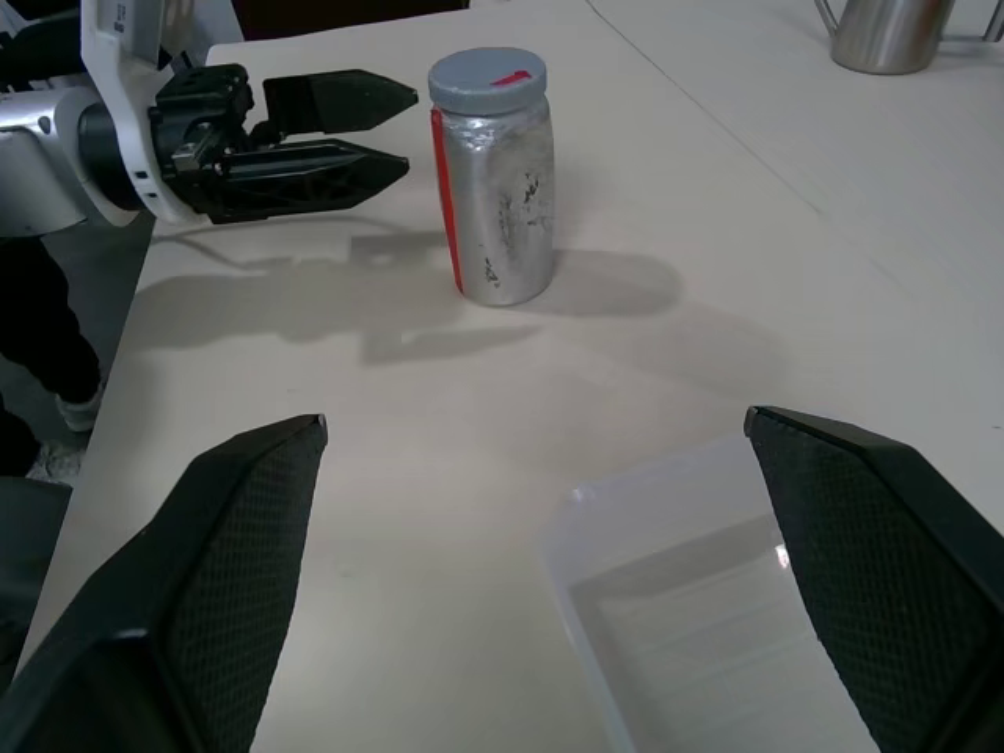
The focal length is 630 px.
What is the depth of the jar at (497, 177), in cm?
30.2
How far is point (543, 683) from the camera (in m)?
0.202
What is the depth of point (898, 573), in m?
0.067
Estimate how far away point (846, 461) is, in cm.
7.7
